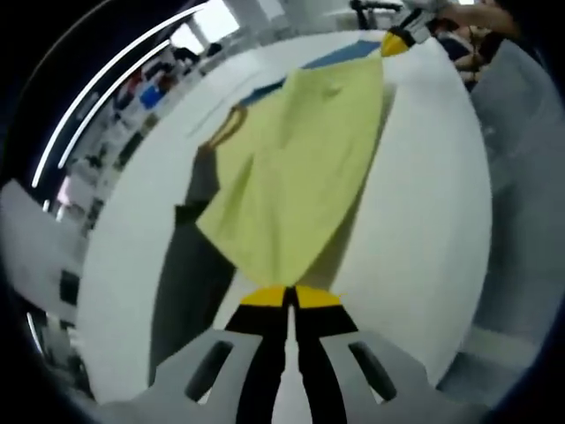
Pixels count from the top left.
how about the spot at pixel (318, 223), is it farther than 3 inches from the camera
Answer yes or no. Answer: Yes
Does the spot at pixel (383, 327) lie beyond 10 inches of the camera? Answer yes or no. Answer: No
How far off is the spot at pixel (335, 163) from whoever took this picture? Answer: 7.2 inches
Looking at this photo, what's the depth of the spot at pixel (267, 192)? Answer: 7.2 inches
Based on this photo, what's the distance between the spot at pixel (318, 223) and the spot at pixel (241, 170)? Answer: 4.3 inches
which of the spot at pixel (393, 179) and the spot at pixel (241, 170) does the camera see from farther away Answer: The spot at pixel (241, 170)
